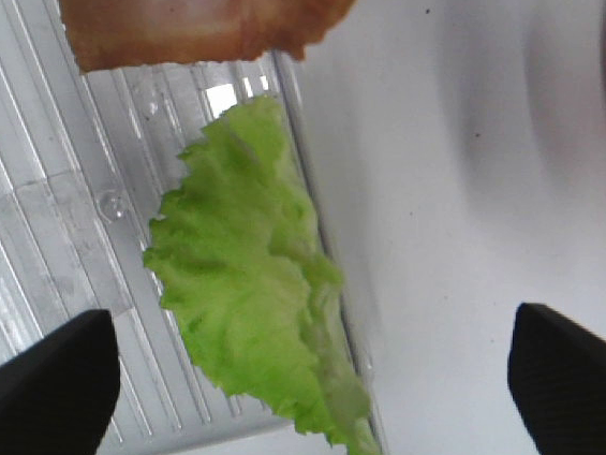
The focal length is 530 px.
> Looking at this photo, what's the depth of the lettuce leaf at 257,294?
(A) 101 mm
(B) 166 mm
B
> Looking at this photo, what's the depth of the bacon strip at 197,13?
(A) 141 mm
(B) 285 mm
(C) 70 mm
(D) 34 mm
A
> Looking at this photo, what's the depth of pixel 400,187?
(A) 97 mm
(B) 167 mm
B
> Looking at this photo, what's the depth of pixel 13,69?
(A) 915 mm
(B) 279 mm
(C) 505 mm
(D) 154 mm
D
> Looking at this photo, what's the depth of pixel 560,439?
(A) 204 mm
(B) 408 mm
(C) 102 mm
C
> Looking at this photo, what's the depth of pixel 115,438?
(A) 196 mm
(B) 108 mm
A
> How much extra distance from the camera does pixel 520,217 have compared with pixel 92,329?
(A) 91 mm
(B) 62 mm
B
